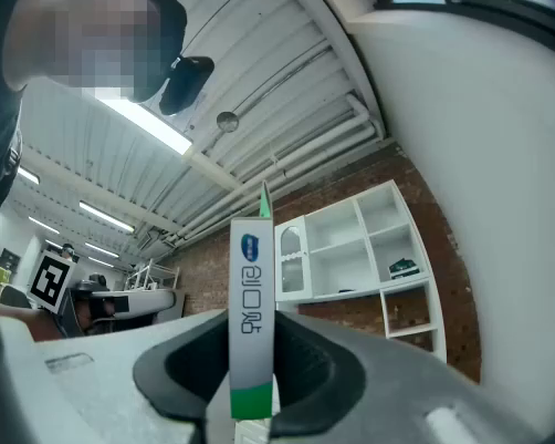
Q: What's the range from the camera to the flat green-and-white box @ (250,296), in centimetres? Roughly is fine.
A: About 9 cm.
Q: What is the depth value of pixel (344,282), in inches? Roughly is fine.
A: About 48 in.
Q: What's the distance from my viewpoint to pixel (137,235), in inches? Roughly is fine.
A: About 145 in.
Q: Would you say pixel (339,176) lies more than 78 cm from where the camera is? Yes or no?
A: Yes.
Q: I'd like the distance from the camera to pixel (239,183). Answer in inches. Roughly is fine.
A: About 92 in.
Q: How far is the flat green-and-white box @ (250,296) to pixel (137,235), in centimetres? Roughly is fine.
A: About 525 cm.
